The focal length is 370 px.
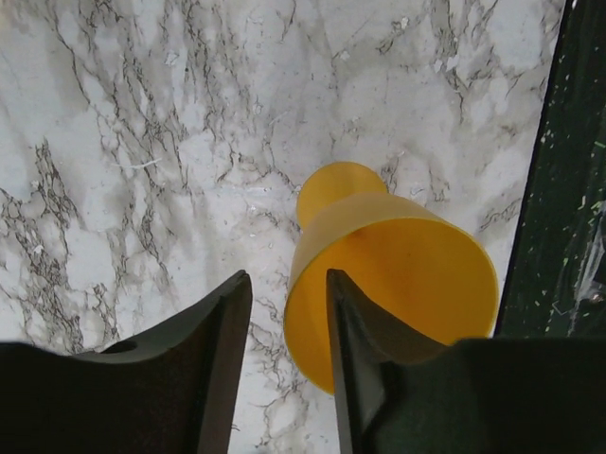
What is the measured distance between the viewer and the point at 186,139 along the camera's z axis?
0.281m

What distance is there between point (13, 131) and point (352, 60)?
25.9cm

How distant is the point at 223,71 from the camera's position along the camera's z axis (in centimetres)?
26.6

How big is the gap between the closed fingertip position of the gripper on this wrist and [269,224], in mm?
157

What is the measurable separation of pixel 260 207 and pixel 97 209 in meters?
0.132

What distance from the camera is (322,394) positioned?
358 millimetres

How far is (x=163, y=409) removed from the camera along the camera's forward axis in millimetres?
58

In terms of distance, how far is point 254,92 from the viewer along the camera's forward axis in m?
0.271

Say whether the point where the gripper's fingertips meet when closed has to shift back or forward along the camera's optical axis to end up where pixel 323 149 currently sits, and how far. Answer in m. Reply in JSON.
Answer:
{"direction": "forward", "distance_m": 0.135}

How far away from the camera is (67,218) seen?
29.9 centimetres

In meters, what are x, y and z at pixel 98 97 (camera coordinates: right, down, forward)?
(-0.153, -0.099, 0.270)

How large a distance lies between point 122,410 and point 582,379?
54 mm

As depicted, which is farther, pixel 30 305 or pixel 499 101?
pixel 30 305

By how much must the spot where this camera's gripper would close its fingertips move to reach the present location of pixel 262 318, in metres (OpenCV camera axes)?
(-0.032, 0.058, 0.181)

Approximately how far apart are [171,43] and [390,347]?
0.877 feet

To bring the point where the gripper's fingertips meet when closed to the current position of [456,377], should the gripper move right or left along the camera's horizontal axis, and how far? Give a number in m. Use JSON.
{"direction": "right", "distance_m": 0.021}

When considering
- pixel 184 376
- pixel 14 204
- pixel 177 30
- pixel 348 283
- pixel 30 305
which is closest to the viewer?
pixel 184 376

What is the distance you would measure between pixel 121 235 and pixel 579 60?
0.376 m

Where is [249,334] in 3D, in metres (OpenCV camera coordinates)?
(-0.052, 0.093, 0.336)

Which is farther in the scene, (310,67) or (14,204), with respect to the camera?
(14,204)

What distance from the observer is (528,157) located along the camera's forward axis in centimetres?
28.8

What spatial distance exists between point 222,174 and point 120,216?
3.58 inches

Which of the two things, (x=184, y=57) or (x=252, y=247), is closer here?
(x=184, y=57)

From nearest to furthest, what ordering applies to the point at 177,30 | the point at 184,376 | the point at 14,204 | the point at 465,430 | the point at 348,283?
the point at 465,430, the point at 184,376, the point at 348,283, the point at 177,30, the point at 14,204

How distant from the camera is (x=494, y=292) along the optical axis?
14.5cm

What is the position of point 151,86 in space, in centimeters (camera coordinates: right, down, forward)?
(-11.2, -10.6, 26.8)

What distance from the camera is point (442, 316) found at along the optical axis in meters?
0.171
